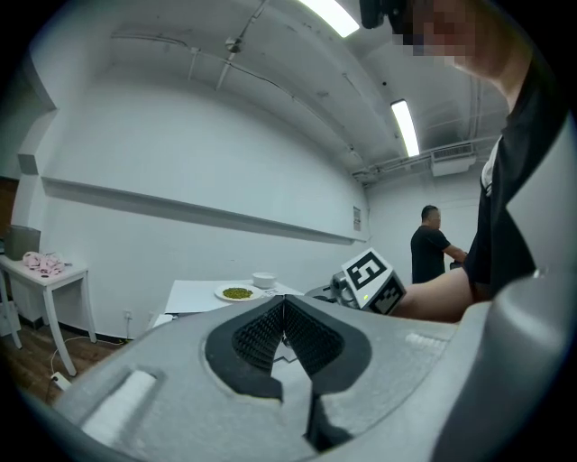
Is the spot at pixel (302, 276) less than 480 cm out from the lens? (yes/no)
Yes.
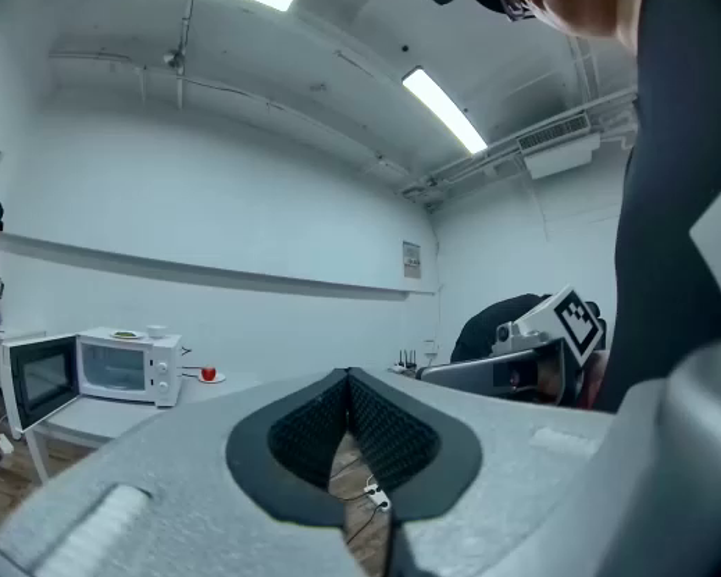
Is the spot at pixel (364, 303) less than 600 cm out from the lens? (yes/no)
Yes.
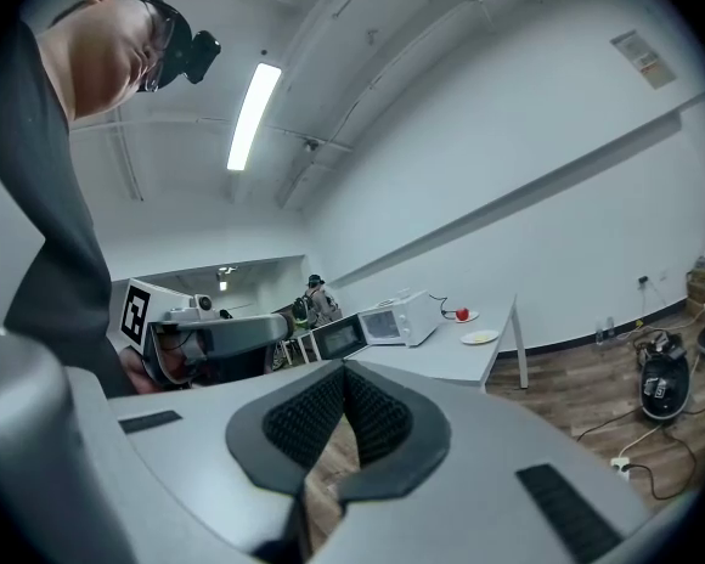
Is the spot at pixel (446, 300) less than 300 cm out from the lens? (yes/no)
Yes.
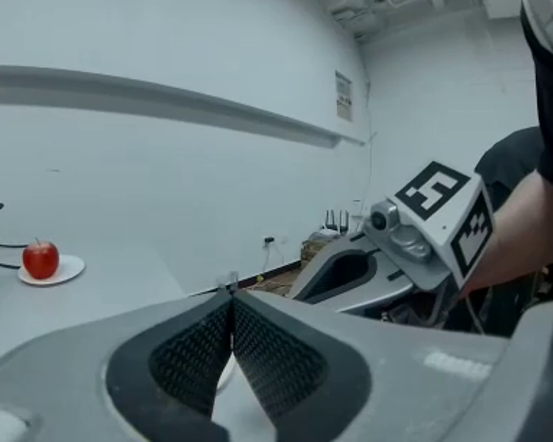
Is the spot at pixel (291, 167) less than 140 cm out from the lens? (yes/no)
No.
